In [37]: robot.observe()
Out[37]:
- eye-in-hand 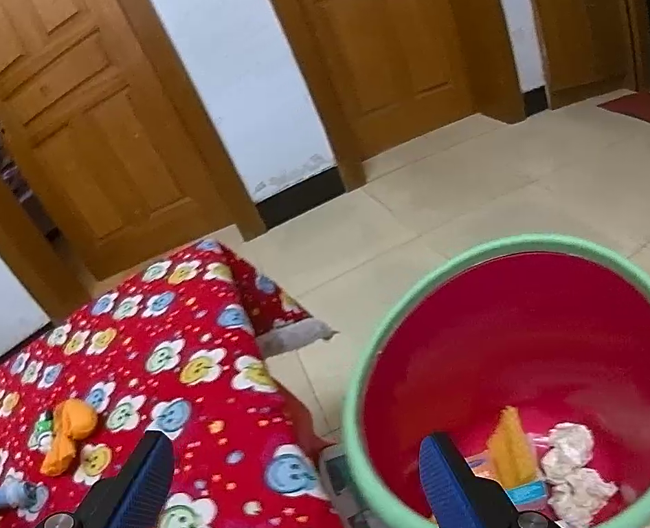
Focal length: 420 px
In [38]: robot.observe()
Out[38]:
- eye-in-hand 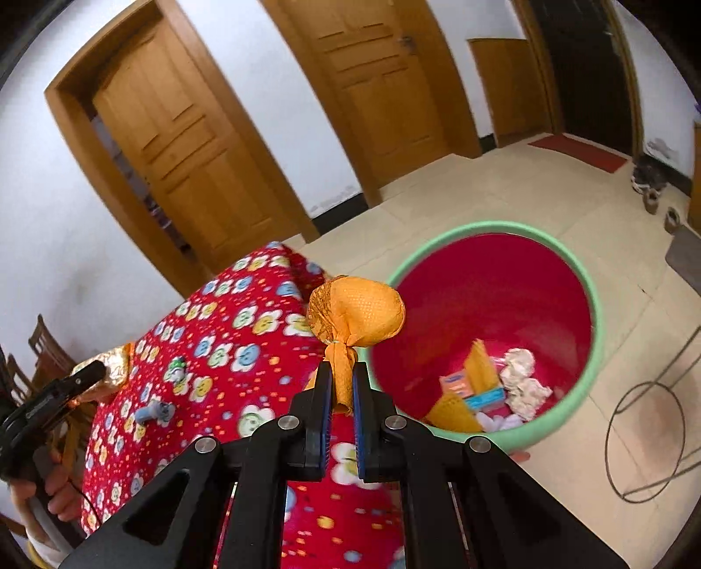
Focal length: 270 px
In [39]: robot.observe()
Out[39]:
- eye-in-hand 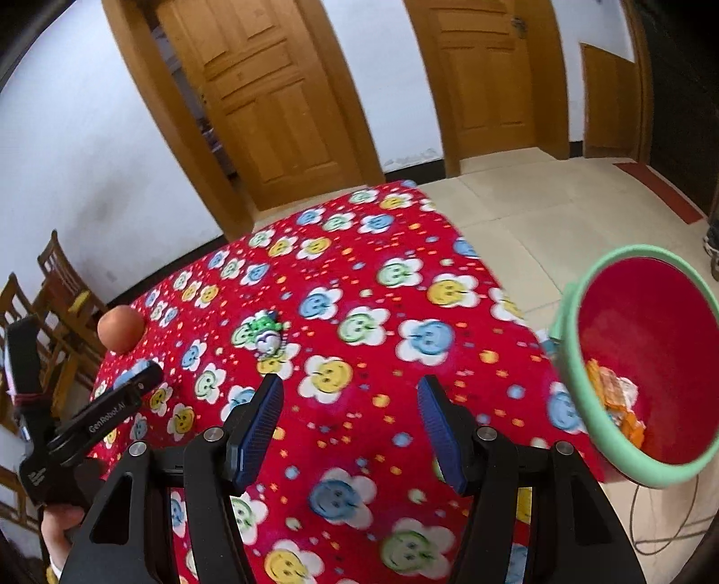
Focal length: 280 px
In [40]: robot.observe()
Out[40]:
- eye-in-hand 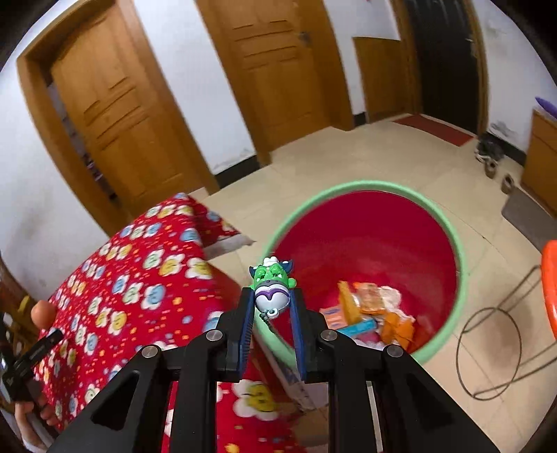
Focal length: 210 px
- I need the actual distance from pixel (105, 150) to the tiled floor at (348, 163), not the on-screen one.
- roughly 1.87 m
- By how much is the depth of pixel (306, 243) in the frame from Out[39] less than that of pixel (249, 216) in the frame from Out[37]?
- 1.31 m
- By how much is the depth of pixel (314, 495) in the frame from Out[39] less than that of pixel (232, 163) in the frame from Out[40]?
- 1.36 m
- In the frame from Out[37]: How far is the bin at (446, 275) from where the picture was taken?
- roughly 0.33 m
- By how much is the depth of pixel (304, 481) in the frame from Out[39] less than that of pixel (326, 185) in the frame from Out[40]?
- 1.08 m
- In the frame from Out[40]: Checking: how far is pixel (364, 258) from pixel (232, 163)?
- roughly 1.36 m
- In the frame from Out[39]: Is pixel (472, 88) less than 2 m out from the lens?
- yes
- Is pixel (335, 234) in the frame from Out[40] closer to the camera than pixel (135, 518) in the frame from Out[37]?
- no
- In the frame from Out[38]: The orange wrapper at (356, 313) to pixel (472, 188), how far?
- roughly 1.56 m
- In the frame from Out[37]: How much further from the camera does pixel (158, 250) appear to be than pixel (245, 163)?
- roughly 0.31 m
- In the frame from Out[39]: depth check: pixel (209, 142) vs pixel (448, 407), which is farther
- pixel (209, 142)
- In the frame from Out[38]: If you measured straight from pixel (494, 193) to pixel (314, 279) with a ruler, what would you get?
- roughly 1.24 m
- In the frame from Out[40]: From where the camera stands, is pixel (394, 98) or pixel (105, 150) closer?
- pixel (105, 150)
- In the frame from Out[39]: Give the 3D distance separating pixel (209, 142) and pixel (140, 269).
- roughly 1.00 m
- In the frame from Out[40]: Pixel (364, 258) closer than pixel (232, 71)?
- yes
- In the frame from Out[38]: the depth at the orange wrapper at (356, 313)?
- roughly 0.12 m
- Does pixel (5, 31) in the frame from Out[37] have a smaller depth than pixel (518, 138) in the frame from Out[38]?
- yes
